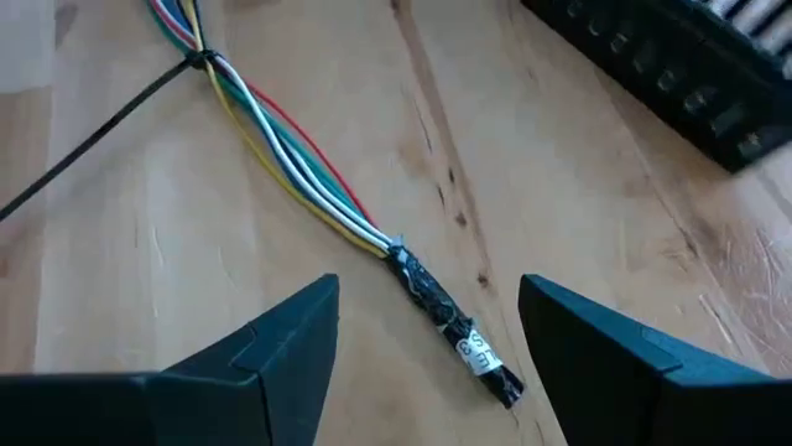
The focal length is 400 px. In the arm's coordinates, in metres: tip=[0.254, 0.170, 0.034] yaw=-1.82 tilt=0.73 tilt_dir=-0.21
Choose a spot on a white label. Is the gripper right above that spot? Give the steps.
White label: pixel (474, 351)
Spot straight below the gripper: (429, 316)
Gap right in the image ≈ 0.016 m
Gap up in the image ≈ -0.013 m
Image right, in the arm's axes = (cos(yaw), sin(yaw)) = (cos(-1.82), sin(-1.82)) = (-0.247, -0.969)
Image up, in the arm's axes = (-sin(yaw), cos(yaw)) = (0.969, -0.247)
Move = gap right · image right + gap up · image up = 0.016 · (-0.247, -0.969) + (-0.013) · (0.969, -0.247) = (-0.017, -0.012) m
Target = tip + move = (0.254, 0.170) + (-0.017, -0.012) = (0.237, 0.158) m
Length of the move = √((-0.017)² + (-0.012)²) = 0.021 m
Lined up (within 0.02 m)? 0.021 ≥ 0.02, so no
